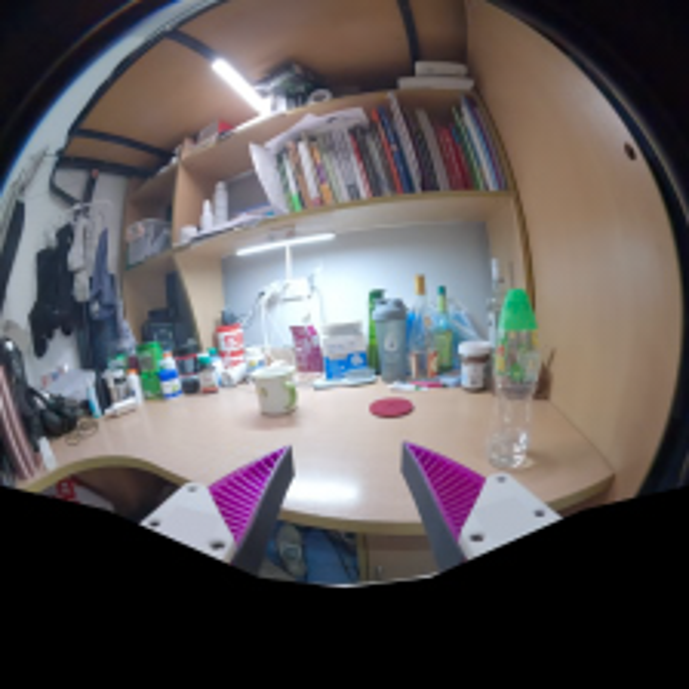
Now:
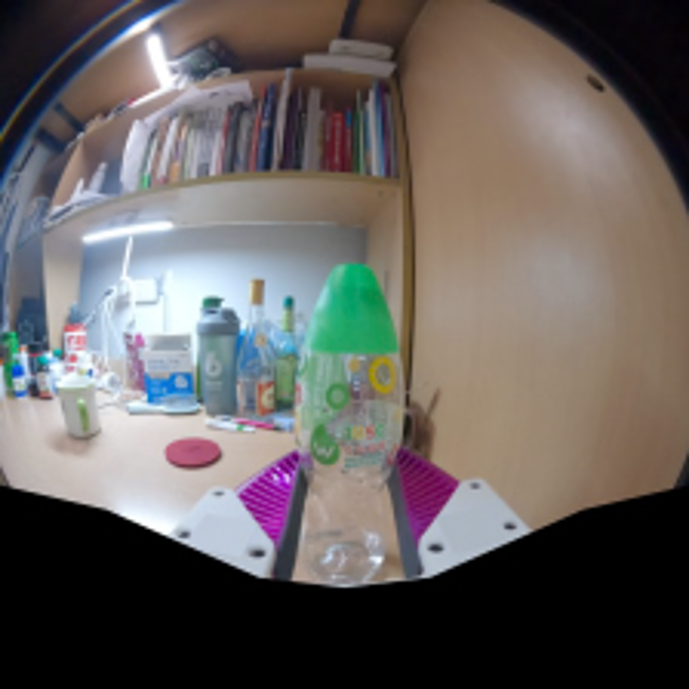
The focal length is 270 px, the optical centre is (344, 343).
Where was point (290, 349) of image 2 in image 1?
[446, 326]
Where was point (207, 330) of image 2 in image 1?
[385, 317]
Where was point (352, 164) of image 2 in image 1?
[471, 178]
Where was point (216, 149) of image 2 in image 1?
[357, 171]
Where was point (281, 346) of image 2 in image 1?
[439, 324]
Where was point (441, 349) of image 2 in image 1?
[555, 320]
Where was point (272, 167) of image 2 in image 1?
[416, 188]
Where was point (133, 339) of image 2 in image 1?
[305, 330]
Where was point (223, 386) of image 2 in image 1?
[399, 358]
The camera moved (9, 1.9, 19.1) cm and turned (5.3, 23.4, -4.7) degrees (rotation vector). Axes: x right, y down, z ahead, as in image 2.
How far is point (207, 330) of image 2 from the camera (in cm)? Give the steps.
In image 1: (385, 317)
Lens distortion: too large to triangulate
Estimated depth ≈ 46.9 cm
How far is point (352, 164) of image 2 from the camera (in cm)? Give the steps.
In image 1: (471, 178)
Lens distortion: too large to triangulate
Estimated depth ≈ 46.1 cm
